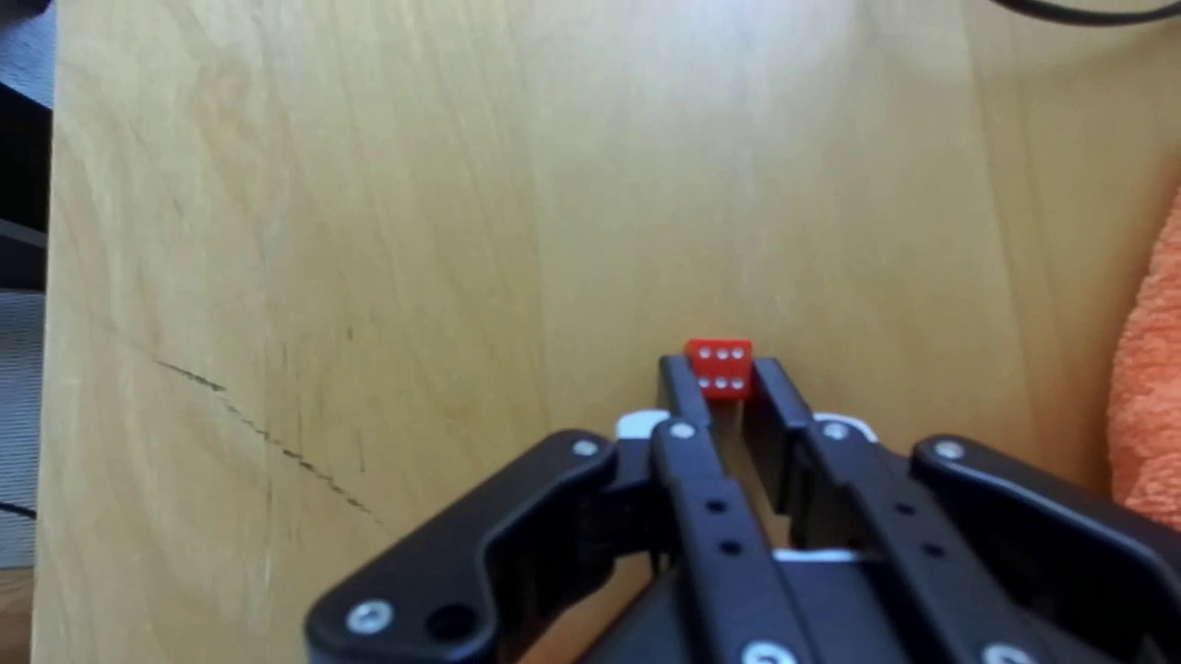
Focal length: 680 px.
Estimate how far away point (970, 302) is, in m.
0.177
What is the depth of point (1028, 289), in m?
0.176
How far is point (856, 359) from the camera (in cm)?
17.7
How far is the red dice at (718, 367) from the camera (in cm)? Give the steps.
Actual span ≈ 1.6 cm
Opposite edges: (718, 339), (718, 400)
Span in pixels = 400 - 339 = 61 px
Distance = focal length · actual span / span in pixels = 680 · 1.6 / 61 = 17.8 cm
